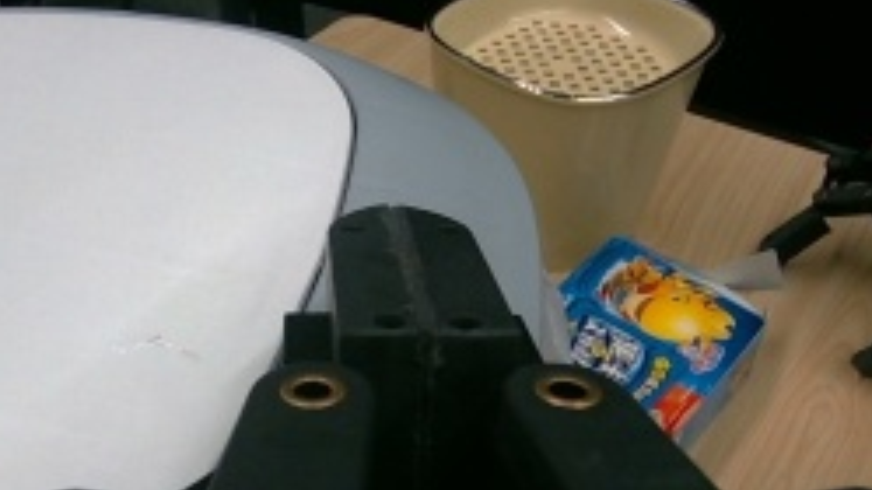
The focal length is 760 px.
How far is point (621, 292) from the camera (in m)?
0.403
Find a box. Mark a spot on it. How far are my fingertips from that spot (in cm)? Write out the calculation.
Where the fingertips would meet: pixel (407, 311), depth ≈ 11.2 cm
Box: pixel (667, 330), depth ≈ 38.3 cm
Forward = object depth - fingertip depth = 38.3 - 11.2 = 27.1 cm
Right of the fingertips ≈ 15.5 cm
Down from the fingertips ≈ 1.5 cm
Straight-line distance = √(forward² + right² + down²) = √(27.1² + 15.5² + 1.5²) = 31.3 cm
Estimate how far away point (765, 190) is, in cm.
52.6
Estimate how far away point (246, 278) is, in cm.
11.5
